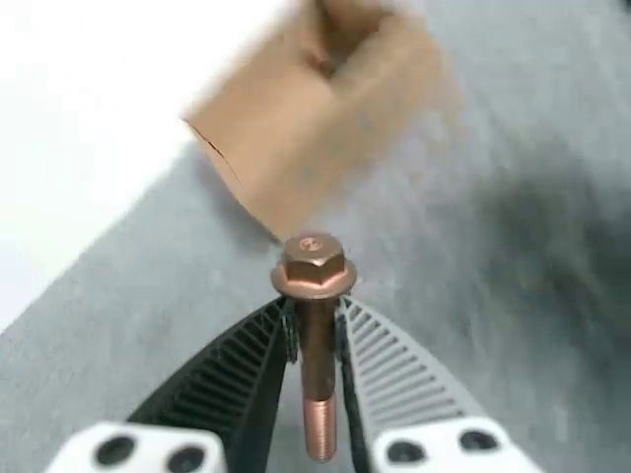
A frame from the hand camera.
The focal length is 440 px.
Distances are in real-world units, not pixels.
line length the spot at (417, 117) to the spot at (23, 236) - 38.9 cm
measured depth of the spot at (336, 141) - 27.1 cm
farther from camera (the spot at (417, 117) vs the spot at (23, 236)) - The spot at (23, 236)
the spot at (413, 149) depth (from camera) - 28.1 cm
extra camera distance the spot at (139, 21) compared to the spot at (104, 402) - 7.7 cm
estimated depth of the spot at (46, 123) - 39.9 cm
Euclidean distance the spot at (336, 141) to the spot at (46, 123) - 28.7 cm
